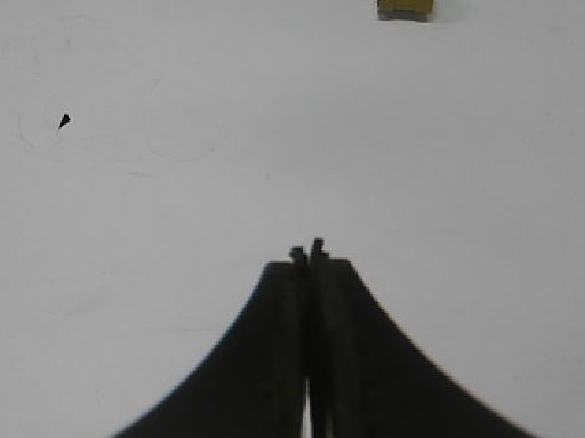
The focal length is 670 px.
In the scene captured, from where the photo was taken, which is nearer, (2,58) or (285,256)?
(285,256)

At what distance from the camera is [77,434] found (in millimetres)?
307

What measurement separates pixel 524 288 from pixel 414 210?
6.8 centimetres

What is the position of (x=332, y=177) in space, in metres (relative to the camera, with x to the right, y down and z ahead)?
(0.022, -0.023, 0.372)

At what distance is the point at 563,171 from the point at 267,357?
333 mm

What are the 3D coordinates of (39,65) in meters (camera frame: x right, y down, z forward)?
(-0.151, -0.092, 0.399)

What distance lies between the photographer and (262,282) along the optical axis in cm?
11.9

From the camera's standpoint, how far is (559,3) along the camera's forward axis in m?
0.441

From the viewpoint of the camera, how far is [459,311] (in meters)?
0.340

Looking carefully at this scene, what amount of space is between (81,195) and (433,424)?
1.039 feet

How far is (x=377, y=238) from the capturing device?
1.168ft

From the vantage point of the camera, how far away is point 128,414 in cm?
31.2

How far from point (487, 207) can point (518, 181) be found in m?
0.026

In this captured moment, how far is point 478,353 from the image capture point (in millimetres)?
330

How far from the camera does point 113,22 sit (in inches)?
16.40

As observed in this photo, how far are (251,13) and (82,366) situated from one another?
23.7 centimetres

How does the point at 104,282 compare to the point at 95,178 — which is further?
the point at 95,178

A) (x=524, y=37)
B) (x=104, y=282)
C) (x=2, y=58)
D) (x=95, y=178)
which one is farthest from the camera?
(x=524, y=37)

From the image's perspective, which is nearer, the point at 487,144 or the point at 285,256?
the point at 285,256

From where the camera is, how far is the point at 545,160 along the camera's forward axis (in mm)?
383

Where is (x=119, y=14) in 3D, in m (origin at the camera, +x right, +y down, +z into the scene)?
(-0.110, -0.130, 0.420)

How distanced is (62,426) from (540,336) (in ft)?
0.740

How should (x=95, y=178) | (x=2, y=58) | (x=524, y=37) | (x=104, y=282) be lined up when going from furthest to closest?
(x=524, y=37)
(x=2, y=58)
(x=95, y=178)
(x=104, y=282)
